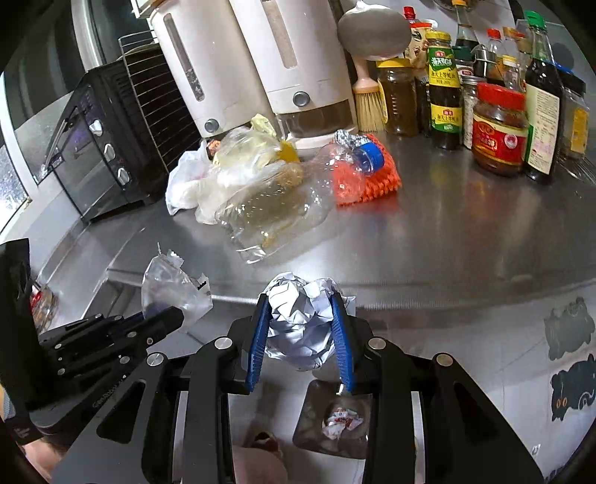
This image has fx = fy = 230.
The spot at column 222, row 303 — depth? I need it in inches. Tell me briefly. Looks like 7.5 inches.
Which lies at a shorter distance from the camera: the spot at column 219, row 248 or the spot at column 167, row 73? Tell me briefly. Should be the spot at column 219, row 248.
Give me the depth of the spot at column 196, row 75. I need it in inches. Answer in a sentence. It's about 11.5 inches away.
